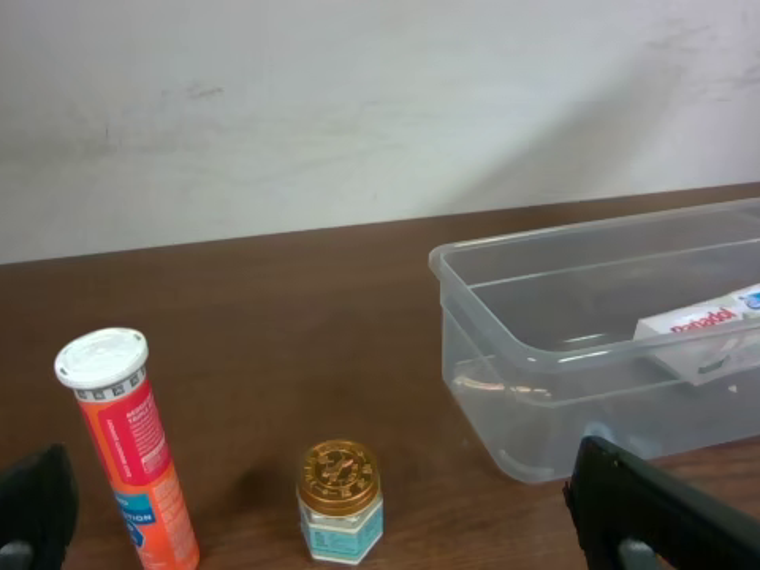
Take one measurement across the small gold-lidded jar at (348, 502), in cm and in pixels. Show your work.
Physical span ≈ 3.8 cm
Edges: (300, 502), (380, 502)
Apparent span = 380 - 300 = 80 px
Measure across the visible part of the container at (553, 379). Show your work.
Physical span ≈ 16.1 cm
Edges: (627, 217), (663, 454)
Apparent span = sqrt((663 - 627)^2 + (454 - 217)^2) = 240 px
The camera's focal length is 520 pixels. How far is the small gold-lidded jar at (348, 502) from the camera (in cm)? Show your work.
Distance from the camera = focal length * physical span / apparent span = 520 * 3.8 / 80 = 24.7 cm
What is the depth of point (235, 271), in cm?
55.1
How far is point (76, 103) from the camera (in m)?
0.533
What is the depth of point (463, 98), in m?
0.581
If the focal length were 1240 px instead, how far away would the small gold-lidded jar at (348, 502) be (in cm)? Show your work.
Distance from the camera = focal length * physical span / apparent span = 1240 * 3.8 / 80 = 58.9 cm
